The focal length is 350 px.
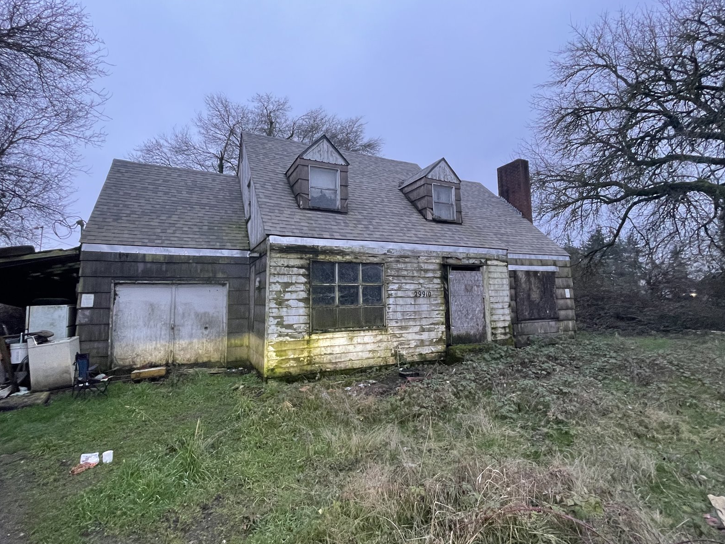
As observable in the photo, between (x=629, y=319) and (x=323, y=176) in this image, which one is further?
(x=629, y=319)

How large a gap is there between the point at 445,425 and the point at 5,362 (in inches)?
374

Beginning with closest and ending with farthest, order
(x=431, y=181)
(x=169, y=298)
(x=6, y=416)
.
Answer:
(x=6, y=416) < (x=169, y=298) < (x=431, y=181)

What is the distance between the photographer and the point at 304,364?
8.30 meters

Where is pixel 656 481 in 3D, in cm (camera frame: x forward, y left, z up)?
(389, -314, -224)

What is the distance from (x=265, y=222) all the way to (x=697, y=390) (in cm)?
961

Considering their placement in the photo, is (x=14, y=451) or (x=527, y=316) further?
(x=527, y=316)

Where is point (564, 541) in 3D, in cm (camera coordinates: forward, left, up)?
(269, -149, -199)

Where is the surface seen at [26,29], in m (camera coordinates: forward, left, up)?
(9.91, 9.77, 7.03)

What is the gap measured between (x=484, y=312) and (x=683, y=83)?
35.3 ft

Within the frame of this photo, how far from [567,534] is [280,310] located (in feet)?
21.3

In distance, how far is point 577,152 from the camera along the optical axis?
14066 mm

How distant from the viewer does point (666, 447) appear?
474 cm

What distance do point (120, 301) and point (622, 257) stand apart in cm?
3044

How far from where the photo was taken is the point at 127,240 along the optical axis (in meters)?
8.84

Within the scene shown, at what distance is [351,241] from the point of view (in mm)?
9103

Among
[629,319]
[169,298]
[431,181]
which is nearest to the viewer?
[169,298]

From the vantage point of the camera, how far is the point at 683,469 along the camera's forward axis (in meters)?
4.15

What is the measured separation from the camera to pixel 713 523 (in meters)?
3.21

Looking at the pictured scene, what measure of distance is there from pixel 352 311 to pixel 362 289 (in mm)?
646

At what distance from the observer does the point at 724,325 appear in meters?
15.0

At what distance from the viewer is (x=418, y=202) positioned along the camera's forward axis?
12.0 metres

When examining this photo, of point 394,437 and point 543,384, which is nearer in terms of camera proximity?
point 394,437
